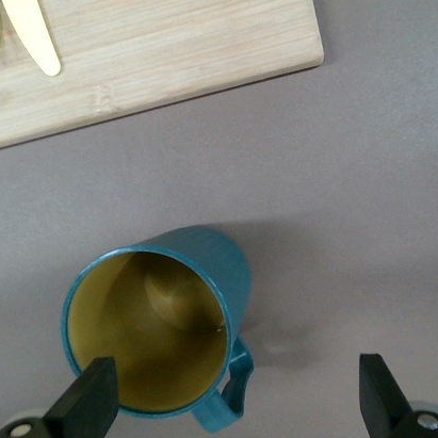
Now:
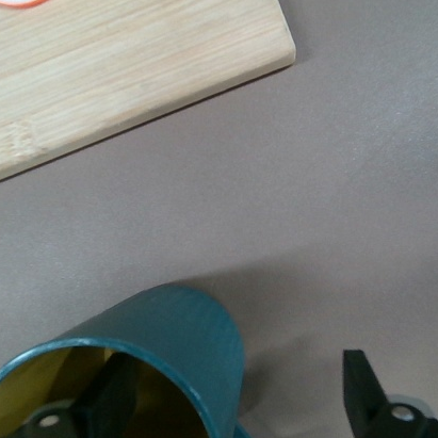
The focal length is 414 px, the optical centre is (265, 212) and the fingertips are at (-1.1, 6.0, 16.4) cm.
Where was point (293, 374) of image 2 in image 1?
[286, 309]
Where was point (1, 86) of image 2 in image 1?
[91, 55]
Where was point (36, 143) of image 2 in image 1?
[113, 103]
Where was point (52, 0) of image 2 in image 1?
out of view
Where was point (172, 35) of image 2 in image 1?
[228, 31]
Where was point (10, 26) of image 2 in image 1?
[102, 7]
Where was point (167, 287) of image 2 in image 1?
[199, 227]
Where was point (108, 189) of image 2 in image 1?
[161, 145]
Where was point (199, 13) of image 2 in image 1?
[252, 16]
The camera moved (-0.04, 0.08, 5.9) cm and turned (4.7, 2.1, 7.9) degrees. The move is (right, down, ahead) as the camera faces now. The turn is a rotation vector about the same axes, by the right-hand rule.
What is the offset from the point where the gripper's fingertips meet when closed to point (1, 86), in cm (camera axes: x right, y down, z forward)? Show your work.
In image 1: (91, 55)
Lens distortion: small
Without the rotation = (91, 55) rotated by (-4.7, -2.1, -7.9) degrees = (60, 116)
Shift in x = 60 - 1 = 59 px
Pixels from centre = 60 - 265 = -205 px
Depth = (focal length × move right - pixels from centre × move ahead) / shift = (414 × (-0.04) - (-205) × 5.9) / 59 = (-16.56 - (-1209.5)) / 59 = 1192.94 / 59 = 20.2 cm
Right of the camera ≈ -13.1 cm
Down from the camera ≈ -6.2 cm
Offset = (right, down, depth) - fingertips = (-13.1, -6.2, 20.2) - (-1.1, 6.0, 16.4) = (-12.0, -12.2, 3.8) cm
Is that point where the fingertips would close? no
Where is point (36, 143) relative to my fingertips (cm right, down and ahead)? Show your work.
In image 1: (113, 103)
Lens distortion: small
Without the rotation = (113, 103) rotated by (-4.7, -2.1, -7.9) degrees = (87, 160)
Shift in x = 87 - 36 = 51 px
Pixels from centre = 87 - 265 = -178 px
Depth = (focal length × move right - pixels from centre × move ahead) / shift = (414 × (-0.04) - (-178) × 5.9) / 51 = (-16.56 - (-1050.2)) / 51 = 1033.64 / 51 = 20.3 cm
Right of the camera = (x - centre x) × depth / focal length = (36 - 265) × 20.3 / 414 = -11.2 cm
Down from the camera = (y - centre y) × depth / focal length = (143 - 212) × 20.3 / 414 = -3.4 cm
Offset = (right, down, depth) - fingertips = (-11.2, -3.4, 20.3) - (-1.1, 6.0, 16.4) = (-10.1, -9.4, 3.9) cm
Is that point where the fingertips would close? no
